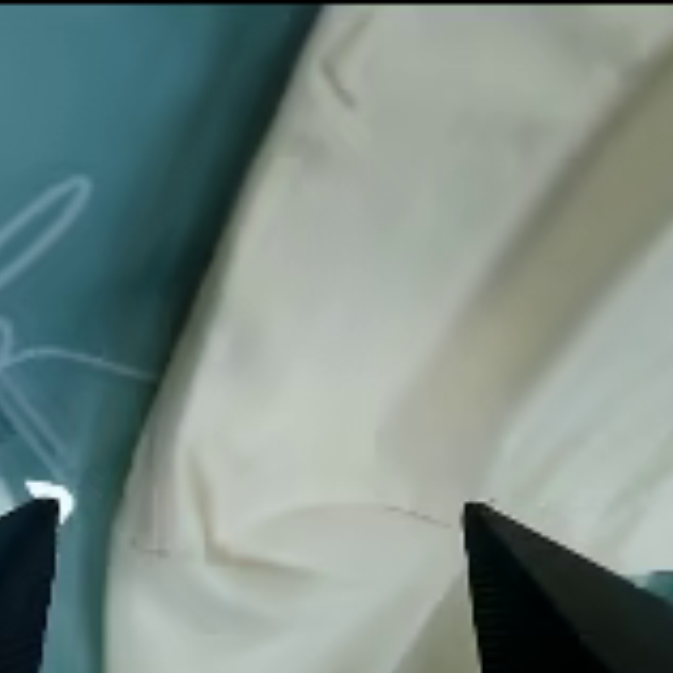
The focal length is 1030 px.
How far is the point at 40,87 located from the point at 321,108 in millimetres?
56

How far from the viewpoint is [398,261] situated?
0.734ft

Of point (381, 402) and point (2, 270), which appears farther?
point (381, 402)

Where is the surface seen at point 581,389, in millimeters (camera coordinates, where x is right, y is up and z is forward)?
(79, -17, 334)

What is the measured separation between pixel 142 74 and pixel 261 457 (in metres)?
0.102

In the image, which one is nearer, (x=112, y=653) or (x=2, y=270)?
(x=2, y=270)

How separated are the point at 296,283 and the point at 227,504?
57 millimetres

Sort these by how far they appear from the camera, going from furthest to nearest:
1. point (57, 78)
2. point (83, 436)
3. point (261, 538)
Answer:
point (261, 538)
point (83, 436)
point (57, 78)

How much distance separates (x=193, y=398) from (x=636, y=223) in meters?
0.153

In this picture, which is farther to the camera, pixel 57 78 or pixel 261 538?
pixel 261 538

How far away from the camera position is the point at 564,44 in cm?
22.2

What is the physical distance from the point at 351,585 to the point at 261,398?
0.104 m

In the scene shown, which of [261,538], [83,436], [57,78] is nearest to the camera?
[57,78]

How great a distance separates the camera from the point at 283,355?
0.700 feet

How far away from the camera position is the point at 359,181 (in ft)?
0.655

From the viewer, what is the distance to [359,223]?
207mm

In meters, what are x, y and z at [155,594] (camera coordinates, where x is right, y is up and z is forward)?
(-0.041, -0.059, 0.230)

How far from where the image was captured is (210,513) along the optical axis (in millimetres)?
226

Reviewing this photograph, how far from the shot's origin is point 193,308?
185mm

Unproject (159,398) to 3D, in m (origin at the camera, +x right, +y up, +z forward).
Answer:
(-0.033, -0.012, 0.192)

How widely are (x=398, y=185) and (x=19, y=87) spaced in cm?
9.0

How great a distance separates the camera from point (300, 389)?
0.224 metres

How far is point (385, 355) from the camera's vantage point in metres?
0.241
